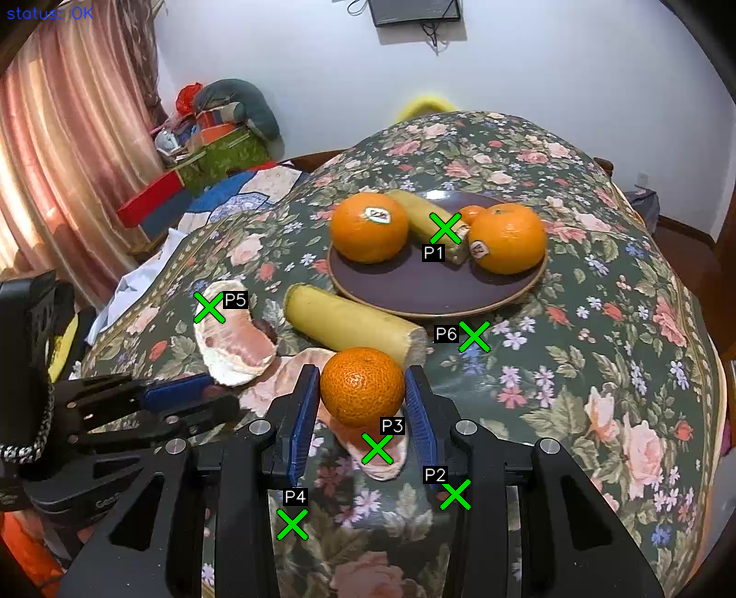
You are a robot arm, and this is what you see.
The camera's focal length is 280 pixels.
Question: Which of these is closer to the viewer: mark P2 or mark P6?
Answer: Mark P2.

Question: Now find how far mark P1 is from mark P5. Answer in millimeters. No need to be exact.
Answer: 207 millimeters.

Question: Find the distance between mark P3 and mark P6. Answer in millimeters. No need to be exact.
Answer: 98 millimeters.

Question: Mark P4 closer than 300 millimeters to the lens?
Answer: Yes.

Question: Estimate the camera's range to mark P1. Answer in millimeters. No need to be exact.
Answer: 218 millimeters.

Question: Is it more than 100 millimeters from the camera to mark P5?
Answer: Yes.

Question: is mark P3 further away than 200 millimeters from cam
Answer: No.

